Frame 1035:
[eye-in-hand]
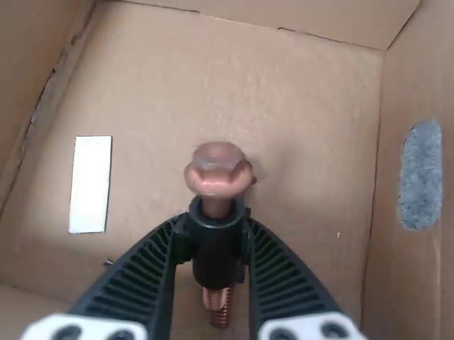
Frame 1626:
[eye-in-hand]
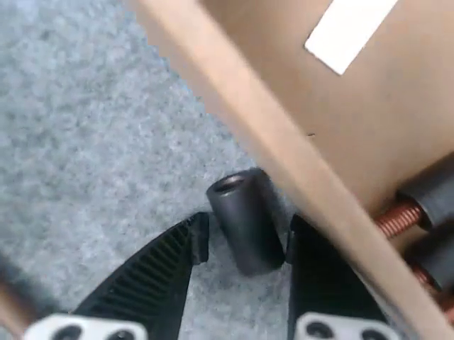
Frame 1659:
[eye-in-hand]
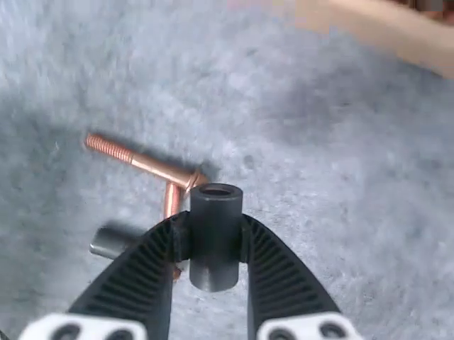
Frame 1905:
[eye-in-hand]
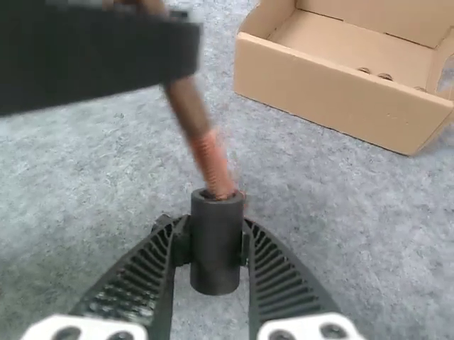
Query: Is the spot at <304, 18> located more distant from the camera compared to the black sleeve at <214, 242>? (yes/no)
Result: Yes
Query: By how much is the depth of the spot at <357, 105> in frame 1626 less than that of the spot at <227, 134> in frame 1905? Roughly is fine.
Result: 181 mm
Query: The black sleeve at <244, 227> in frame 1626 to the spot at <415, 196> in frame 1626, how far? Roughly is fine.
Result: ~66 mm
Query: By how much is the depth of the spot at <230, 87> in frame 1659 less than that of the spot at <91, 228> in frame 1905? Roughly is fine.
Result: 71 mm
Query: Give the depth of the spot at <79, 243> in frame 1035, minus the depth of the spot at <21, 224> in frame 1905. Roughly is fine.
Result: -80 mm
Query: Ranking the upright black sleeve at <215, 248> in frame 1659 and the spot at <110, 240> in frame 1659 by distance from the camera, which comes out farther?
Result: The spot at <110, 240> in frame 1659
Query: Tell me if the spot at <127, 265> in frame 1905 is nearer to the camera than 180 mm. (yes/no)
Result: Yes
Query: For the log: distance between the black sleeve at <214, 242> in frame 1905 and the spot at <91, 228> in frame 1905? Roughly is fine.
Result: ~170 mm
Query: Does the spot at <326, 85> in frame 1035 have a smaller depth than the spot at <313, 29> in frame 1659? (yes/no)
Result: No
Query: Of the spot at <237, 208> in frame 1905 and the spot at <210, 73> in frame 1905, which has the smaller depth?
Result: The spot at <237, 208> in frame 1905
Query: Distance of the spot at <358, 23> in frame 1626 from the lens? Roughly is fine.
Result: ~115 mm
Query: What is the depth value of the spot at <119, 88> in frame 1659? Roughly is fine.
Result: ~180 mm
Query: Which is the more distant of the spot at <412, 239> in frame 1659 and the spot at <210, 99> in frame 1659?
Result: The spot at <412, 239> in frame 1659
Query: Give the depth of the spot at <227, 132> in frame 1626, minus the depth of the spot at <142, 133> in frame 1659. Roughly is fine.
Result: -75 mm
